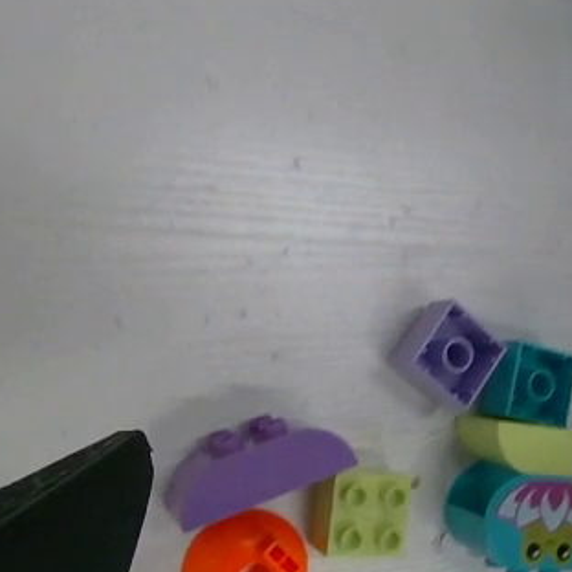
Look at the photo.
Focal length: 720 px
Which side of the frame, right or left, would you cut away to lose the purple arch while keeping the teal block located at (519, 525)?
left

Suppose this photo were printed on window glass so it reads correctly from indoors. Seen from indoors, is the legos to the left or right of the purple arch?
right

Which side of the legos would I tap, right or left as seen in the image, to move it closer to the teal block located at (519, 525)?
left

